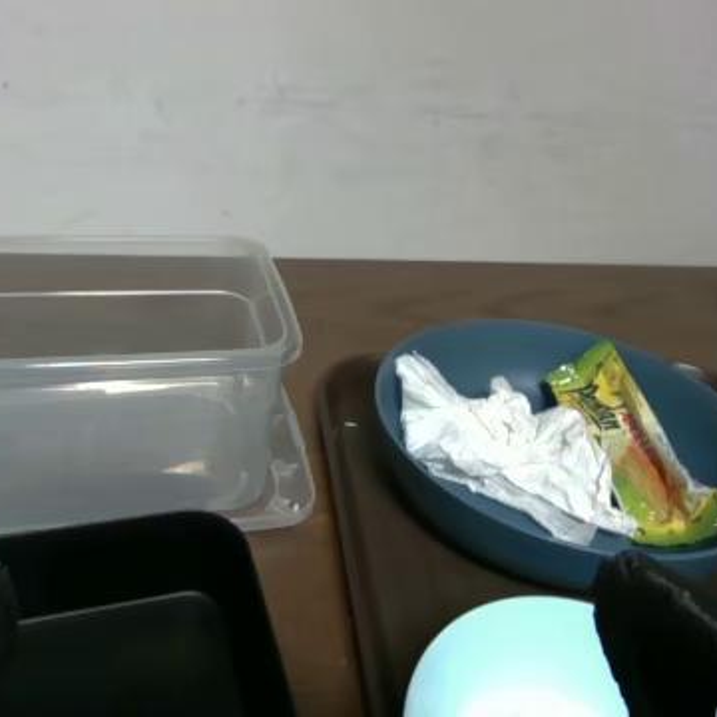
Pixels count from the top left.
If you push the snack wrapper at column 676, row 506 sideways from its right side, as seen from the camera, does it move toward the gripper or away from the gripper?
Toward the gripper.

From the camera's view, to sweep the snack wrapper at column 676, row 506 away from the gripper, do you sweep to the right?
Yes.

